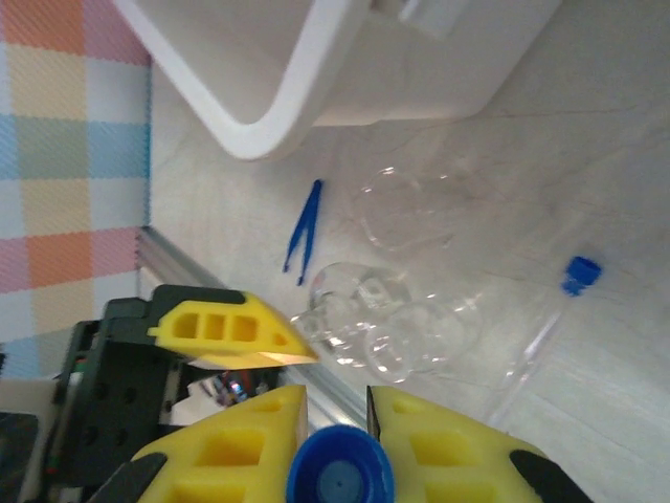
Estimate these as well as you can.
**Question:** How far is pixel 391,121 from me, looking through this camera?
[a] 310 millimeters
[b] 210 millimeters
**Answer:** [a] 310 millimeters

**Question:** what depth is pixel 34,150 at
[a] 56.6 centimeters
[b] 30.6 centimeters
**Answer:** [a] 56.6 centimeters

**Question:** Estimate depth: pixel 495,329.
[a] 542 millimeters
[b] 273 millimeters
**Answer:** [b] 273 millimeters

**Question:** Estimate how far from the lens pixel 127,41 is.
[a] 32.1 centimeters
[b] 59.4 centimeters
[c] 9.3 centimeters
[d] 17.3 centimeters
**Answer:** [b] 59.4 centimeters

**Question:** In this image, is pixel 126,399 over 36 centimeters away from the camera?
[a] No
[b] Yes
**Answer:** [a] No

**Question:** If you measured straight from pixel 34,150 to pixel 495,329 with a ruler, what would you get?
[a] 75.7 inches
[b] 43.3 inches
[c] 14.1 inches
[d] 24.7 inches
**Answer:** [d] 24.7 inches

